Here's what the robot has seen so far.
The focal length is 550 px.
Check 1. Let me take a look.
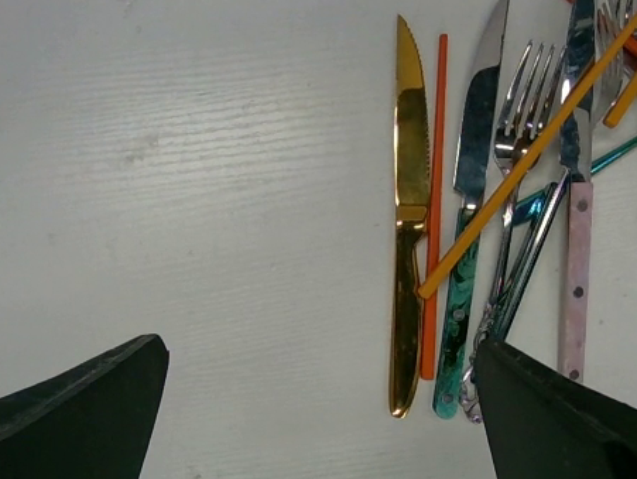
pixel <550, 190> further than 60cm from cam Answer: no
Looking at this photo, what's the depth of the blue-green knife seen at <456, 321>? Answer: approx. 29.4cm
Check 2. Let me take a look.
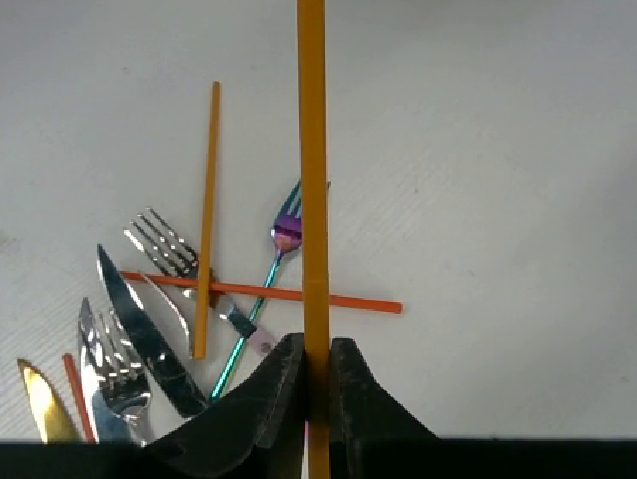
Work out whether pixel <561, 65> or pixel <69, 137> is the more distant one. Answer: pixel <561, 65>
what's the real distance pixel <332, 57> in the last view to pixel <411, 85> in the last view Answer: approx. 6.0cm
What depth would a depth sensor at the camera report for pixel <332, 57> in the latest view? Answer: approx. 40.3cm
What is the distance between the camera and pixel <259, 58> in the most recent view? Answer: approx. 39.7cm
